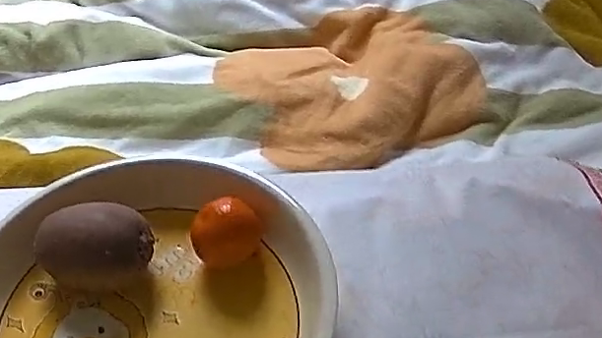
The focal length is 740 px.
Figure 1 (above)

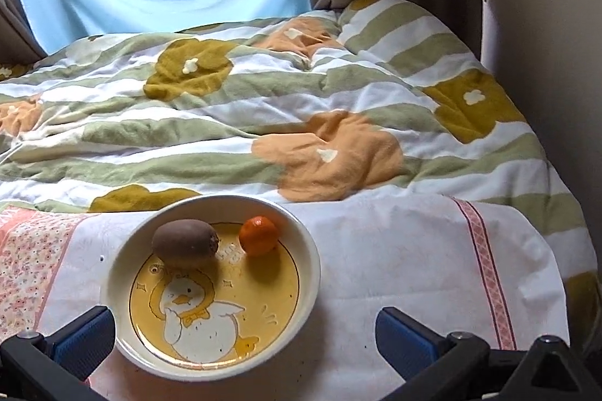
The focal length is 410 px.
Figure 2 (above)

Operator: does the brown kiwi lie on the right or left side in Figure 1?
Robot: left
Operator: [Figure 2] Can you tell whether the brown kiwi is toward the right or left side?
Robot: left
